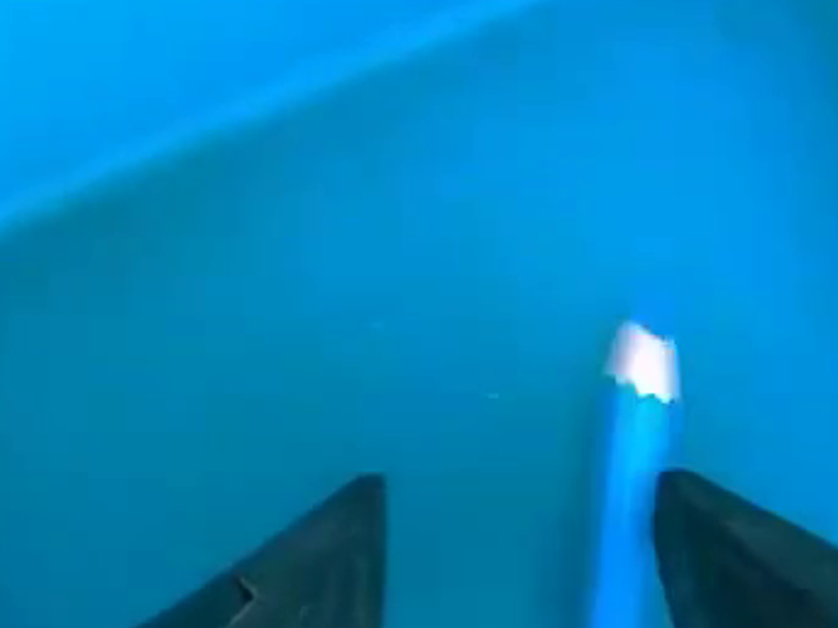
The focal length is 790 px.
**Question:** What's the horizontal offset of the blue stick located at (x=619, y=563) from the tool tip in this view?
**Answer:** right: 15 millimetres

